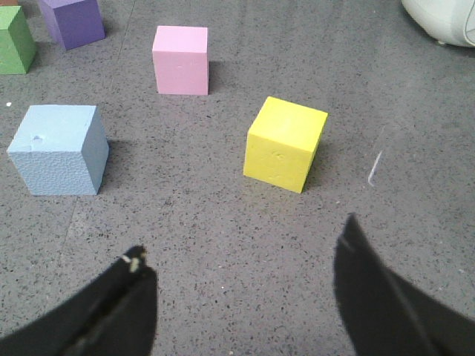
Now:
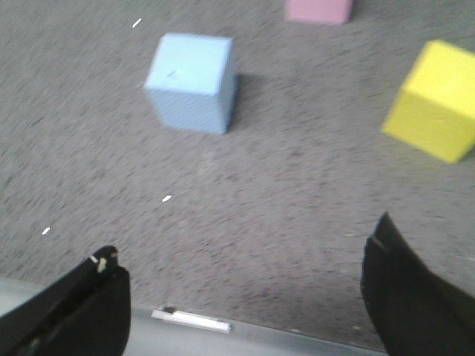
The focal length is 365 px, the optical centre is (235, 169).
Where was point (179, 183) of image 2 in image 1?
[47, 246]
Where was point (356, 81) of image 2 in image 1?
[218, 138]
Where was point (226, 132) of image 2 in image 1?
[99, 192]
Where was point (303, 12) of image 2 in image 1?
[169, 88]
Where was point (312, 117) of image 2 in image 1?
[181, 170]
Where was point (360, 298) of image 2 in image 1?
[233, 325]
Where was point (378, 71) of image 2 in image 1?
[235, 129]
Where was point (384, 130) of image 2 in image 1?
[243, 173]
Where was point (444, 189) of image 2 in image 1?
[297, 215]
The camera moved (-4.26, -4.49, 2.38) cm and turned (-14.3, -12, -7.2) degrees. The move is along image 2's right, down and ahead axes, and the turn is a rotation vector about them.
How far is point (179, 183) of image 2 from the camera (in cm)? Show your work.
In image 1: (47, 246)
Lens distortion: small
With the camera's turn undone = (47, 246) rotated by (14.3, 12, 7.2) degrees = (136, 134)
Shift in y = 134 - 183 = -49 px
Pixels from centre = 134 - 169 = -35 px
Depth = (focal length × move down - pixels from centre × move ahead) / shift = (365 × (-4.49) - (-35) × 2.38) / (-49) = (-1638.85 - (-83.3)) / (-49) = -1555.55 / (-49) = 31.7 cm
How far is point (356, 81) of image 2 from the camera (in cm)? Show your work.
In image 1: (218, 138)
Lens distortion: small
With the camera's turn undone = (218, 138) rotated by (14.3, 12, 7.2) degrees = (307, 44)
Shift in x = 307 - 356 = -49 px
Pixels from centre = 307 - 235 = 72 px
Depth = (focal length × move right - pixels from centre × move ahead) / shift = (365 × (-4.26) - 72 × 2.38) / (-49) = (-1554.9 - 171.36) / (-49) = -1726.26 / (-49) = 35.2 cm
